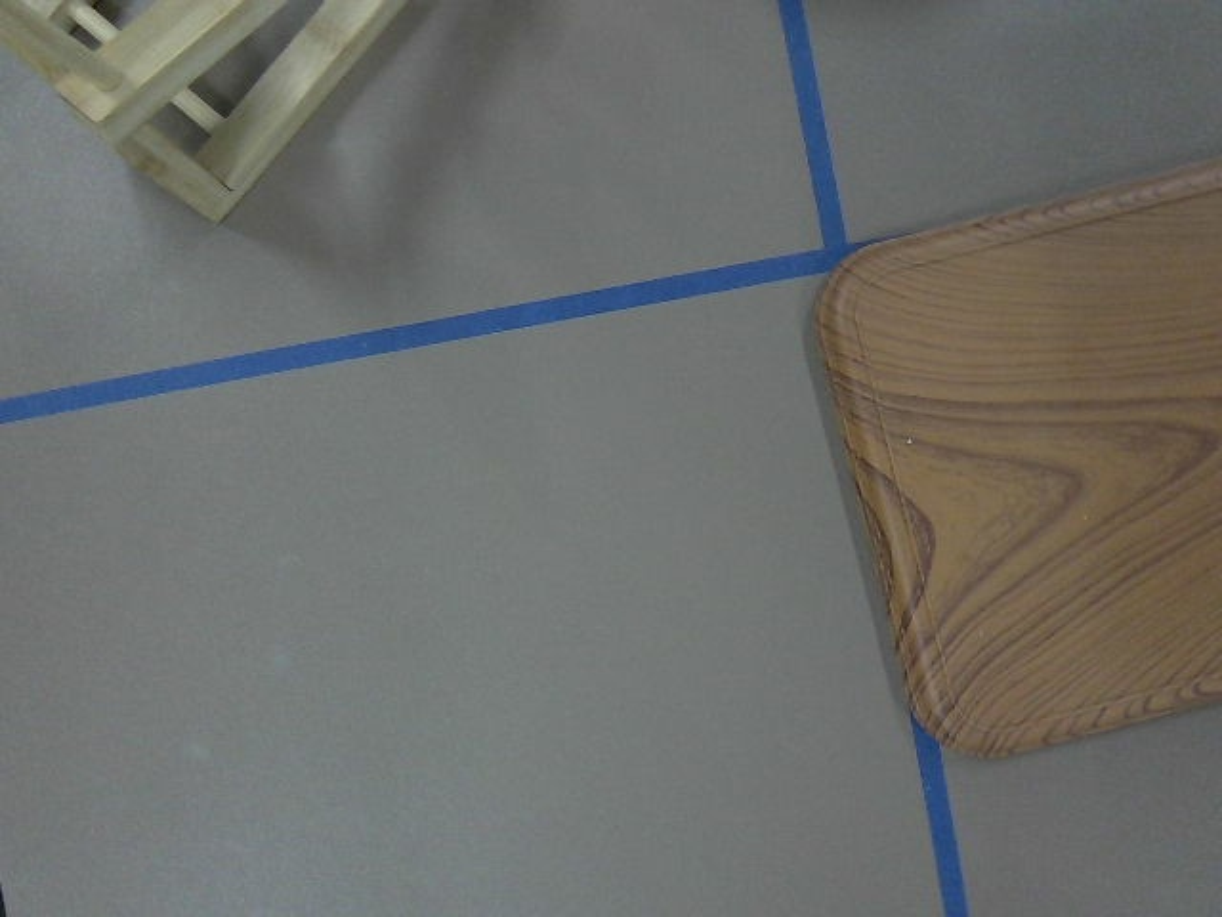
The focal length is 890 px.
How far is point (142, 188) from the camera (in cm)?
37.7
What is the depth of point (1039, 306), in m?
0.364
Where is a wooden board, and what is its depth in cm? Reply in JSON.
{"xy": [1024, 362], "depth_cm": 36.3}
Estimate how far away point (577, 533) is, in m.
0.376
